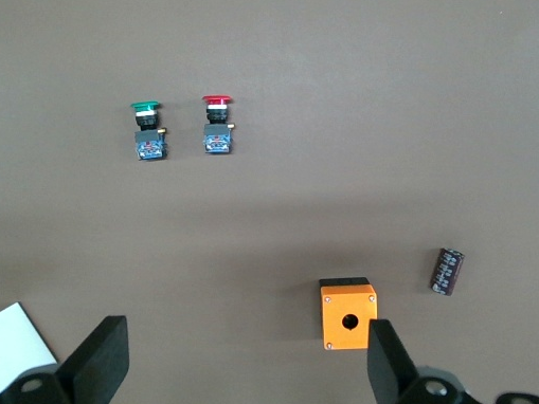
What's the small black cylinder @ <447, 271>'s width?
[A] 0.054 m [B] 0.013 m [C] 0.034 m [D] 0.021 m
C
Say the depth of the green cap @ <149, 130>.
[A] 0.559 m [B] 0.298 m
A
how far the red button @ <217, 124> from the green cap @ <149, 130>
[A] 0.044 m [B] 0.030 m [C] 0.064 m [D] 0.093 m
D
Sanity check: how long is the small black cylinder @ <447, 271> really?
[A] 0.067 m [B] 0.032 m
A
